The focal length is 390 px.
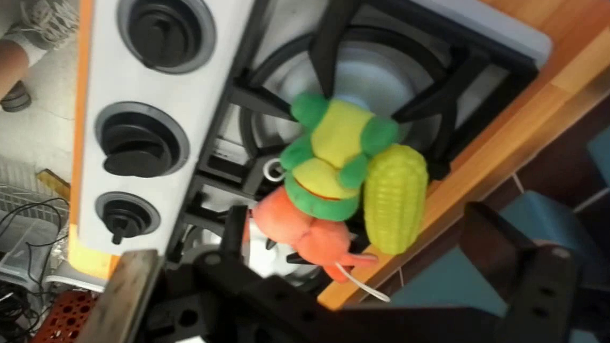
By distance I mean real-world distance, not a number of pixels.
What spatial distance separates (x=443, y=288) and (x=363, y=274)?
0.101 meters

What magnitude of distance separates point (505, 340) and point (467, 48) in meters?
0.144

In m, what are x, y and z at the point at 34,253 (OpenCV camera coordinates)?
(-0.705, 0.214, 0.996)

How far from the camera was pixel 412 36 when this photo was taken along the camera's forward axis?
19.0 cm

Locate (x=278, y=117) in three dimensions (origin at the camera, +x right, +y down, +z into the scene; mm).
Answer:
(-14, -29, 206)

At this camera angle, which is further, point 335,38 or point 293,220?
point 293,220

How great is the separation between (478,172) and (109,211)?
0.860 ft

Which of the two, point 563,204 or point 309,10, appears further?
point 563,204

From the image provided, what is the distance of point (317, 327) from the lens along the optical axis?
3.14 inches

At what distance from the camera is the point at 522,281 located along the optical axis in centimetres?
9.6

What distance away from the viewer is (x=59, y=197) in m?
1.179

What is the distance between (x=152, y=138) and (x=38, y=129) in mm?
1018

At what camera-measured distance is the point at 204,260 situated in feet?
0.364

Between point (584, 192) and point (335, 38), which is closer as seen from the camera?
point (335, 38)

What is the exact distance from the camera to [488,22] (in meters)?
0.186

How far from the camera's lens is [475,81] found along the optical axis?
20.0cm

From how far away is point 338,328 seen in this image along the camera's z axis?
3.11 inches

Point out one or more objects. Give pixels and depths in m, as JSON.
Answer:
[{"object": "yellow corn cob", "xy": [396, 199], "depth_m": 0.191}]
